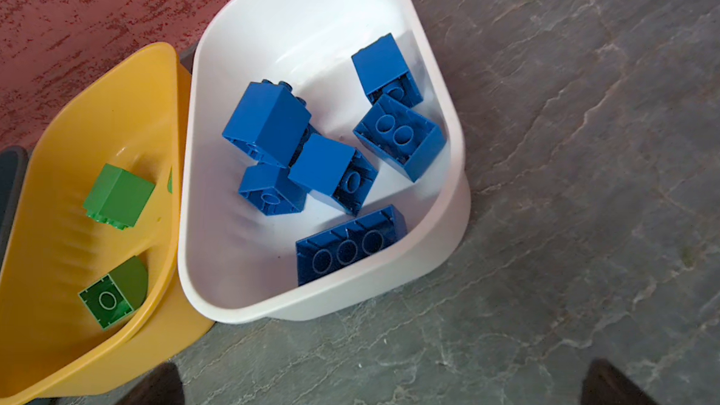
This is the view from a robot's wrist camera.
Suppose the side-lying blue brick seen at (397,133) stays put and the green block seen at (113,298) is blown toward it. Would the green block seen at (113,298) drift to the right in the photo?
Yes
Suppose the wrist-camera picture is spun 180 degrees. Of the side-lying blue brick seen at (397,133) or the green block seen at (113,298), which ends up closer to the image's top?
The green block
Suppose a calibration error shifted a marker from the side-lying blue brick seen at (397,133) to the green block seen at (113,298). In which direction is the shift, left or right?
Left
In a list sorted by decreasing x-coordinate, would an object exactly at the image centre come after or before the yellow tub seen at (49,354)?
Before
